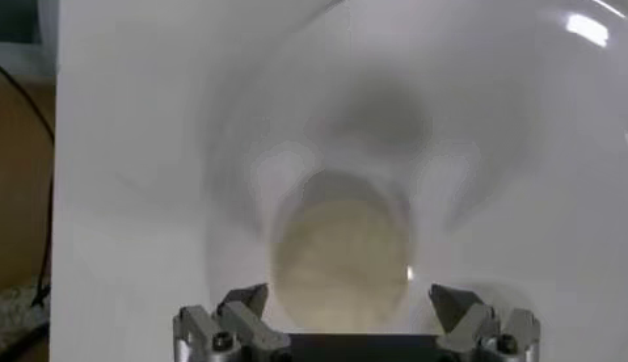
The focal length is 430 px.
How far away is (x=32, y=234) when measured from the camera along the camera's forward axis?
3.363 feet

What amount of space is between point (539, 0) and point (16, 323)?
105.9cm

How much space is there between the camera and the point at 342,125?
0.263 metres

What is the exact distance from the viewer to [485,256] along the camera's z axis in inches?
10.70

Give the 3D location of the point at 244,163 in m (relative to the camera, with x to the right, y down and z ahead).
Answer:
(-0.041, -0.010, 0.255)

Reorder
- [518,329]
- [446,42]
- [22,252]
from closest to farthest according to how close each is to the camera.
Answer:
[518,329], [446,42], [22,252]

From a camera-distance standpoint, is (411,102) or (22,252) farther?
(22,252)

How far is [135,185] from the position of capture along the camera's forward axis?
0.901 ft

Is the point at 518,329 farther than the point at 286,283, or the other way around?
the point at 286,283

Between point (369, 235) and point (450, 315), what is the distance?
0.081 meters

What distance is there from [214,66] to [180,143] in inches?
2.07

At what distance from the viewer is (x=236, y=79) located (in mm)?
270

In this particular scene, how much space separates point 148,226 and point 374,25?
185 mm

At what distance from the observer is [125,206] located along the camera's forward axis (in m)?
0.276

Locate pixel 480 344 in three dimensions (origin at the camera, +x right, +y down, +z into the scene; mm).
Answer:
(62, 61, 156)

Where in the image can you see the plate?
(535, 146)

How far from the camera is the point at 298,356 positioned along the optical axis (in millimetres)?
156

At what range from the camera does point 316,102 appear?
25.7 cm
